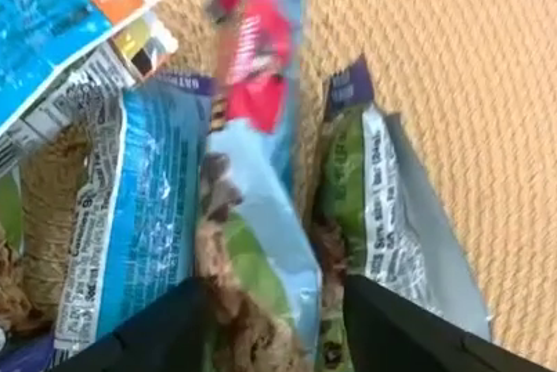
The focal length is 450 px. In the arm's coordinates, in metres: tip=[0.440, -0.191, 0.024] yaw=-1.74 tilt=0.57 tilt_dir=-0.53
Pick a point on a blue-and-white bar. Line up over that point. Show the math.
Blue-and-white bar: pixel (130, 216)
Spot straight below the gripper: (278, 298)
Offset right in the image ~ -0.036 m
Offset up in the image ~ 0.019 m
Image right, in the arm's axes = (cos(yaw), sin(yaw)) = (cos(-1.74), sin(-1.74)) = (-0.168, -0.986)
Image up, in the arm's axes = (-sin(yaw), cos(yaw)) = (0.986, -0.168)
Move = offset right * image right + offset up * image up = -0.036 * (-0.168, -0.986) + 0.019 * (0.986, -0.168) = (0.025, 0.032) m
Target = tip + move = (0.440, -0.191) + (0.025, 0.032) = (0.465, -0.159) m
Length of the move = sqrt(0.025**2 + 0.032**2) = 0.041 m
Lined up already (within 0.02 m)? 0.041 >= 0.02, so no
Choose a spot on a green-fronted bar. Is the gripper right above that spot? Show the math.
Green-fronted bar: pixel (379, 203)
Spot straight below the gripper: (278, 298)
Offset right in the image ~ 0.023 m
Offset up in the image ~ 0.023 m
Image right, in the arm's axes = (cos(yaw), sin(yaw)) = (cos(-1.74), sin(-1.74)) = (-0.168, -0.986)
Image up, in the arm's axes = (-sin(yaw), cos(yaw)) = (0.986, -0.168)
Move = offset right * image right + offset up * image up = 0.023 * (-0.168, -0.986) + 0.023 * (0.986, -0.168) = (0.019, -0.027) m
Target = tip + move = (0.440, -0.191) + (0.019, -0.027) = (0.459, -0.218) m
Length of the move = sqrt(0.019**2 + (-0.027)**2) = 0.033 m
Lined up (within 0.02 m)? 0.033 >= 0.02, so no
